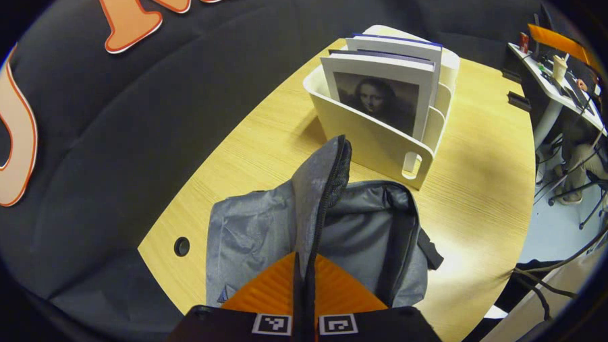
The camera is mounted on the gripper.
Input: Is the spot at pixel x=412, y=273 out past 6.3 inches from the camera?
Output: yes
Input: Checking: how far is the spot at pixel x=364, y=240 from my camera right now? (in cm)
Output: 32.5 centimetres
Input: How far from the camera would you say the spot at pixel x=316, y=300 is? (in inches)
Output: 3.3 inches
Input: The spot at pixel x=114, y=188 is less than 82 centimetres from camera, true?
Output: yes
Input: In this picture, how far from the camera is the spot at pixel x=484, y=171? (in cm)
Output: 34.1 centimetres
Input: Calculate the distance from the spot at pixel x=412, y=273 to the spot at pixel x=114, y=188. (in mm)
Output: 605 millimetres
